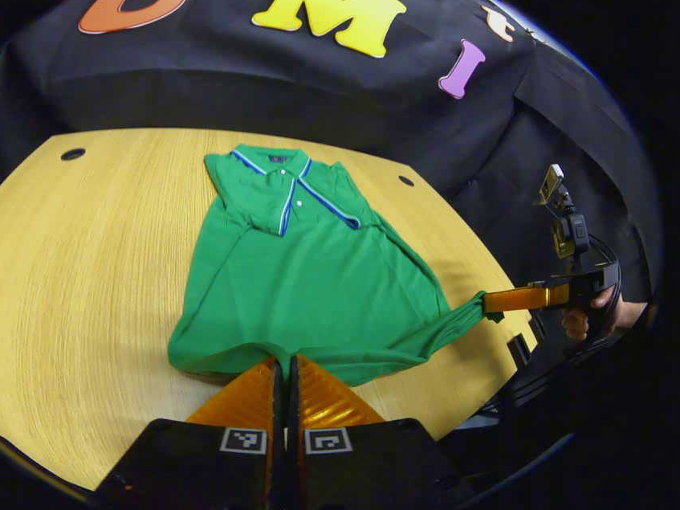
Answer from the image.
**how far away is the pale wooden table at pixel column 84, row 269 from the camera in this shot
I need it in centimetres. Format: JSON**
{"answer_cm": 16.3}

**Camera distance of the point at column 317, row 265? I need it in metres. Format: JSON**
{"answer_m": 0.308}

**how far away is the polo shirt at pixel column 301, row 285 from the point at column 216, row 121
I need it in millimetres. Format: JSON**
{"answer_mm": 495}

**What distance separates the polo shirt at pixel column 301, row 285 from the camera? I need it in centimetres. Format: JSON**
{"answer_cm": 27.6}

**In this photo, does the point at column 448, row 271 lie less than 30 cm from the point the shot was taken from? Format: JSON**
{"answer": false}

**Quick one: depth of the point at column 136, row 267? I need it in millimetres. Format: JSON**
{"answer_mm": 201}

